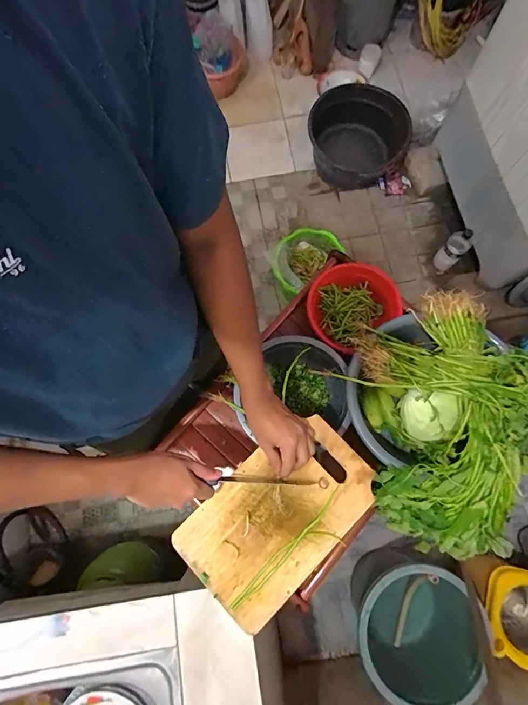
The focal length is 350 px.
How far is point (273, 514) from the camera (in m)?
0.524
